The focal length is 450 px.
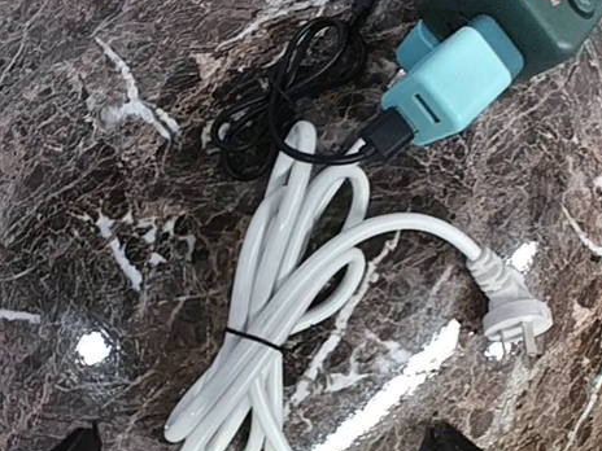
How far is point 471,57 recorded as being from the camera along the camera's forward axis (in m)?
0.14

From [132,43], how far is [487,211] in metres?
0.20

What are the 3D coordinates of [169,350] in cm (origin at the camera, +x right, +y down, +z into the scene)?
(-6.0, 5.8, 19.3)

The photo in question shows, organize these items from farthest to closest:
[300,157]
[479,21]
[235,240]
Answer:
1. [235,240]
2. [300,157]
3. [479,21]

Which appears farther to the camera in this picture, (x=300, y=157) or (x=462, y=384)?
(x=462, y=384)

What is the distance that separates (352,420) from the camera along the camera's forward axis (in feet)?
0.66

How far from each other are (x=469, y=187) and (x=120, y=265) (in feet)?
0.57

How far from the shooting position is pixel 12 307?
18.4 cm

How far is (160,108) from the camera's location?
7.85 inches

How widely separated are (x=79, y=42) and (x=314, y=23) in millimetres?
121

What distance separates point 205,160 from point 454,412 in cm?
17.8

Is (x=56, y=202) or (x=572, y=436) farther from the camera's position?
(x=572, y=436)

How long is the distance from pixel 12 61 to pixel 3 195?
2.89 inches

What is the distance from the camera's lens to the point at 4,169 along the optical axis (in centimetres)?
18.7

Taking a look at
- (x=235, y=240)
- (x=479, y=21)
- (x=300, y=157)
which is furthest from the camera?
(x=235, y=240)

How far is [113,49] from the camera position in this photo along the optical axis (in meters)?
0.20

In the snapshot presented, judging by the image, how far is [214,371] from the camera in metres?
0.17

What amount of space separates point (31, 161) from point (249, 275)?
0.12 m

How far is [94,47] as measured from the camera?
19.7cm

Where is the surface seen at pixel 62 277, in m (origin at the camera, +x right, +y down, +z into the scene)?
(-0.112, 0.025, 0.189)

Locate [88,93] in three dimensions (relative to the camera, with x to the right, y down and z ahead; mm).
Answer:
(-104, -65, 195)

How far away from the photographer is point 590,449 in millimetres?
218

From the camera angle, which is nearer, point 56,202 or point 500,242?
point 56,202
